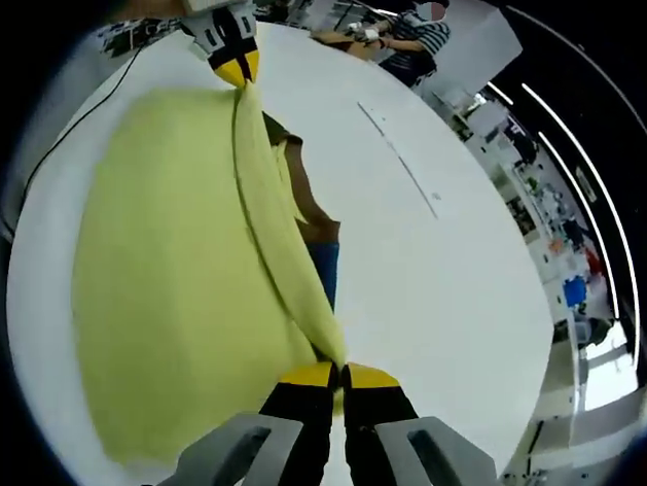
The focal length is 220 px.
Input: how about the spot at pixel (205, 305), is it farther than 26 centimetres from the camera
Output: No.
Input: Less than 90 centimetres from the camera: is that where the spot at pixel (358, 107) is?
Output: Yes.
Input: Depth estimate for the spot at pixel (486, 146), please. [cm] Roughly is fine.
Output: 151 centimetres.
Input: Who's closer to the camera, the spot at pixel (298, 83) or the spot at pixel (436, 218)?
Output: The spot at pixel (436, 218).
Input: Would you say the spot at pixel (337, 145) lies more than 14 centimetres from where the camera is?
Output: Yes.
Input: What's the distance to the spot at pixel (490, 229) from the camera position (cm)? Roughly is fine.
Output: 37 centimetres.
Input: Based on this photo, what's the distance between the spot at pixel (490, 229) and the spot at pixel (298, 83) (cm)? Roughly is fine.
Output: 48 centimetres.
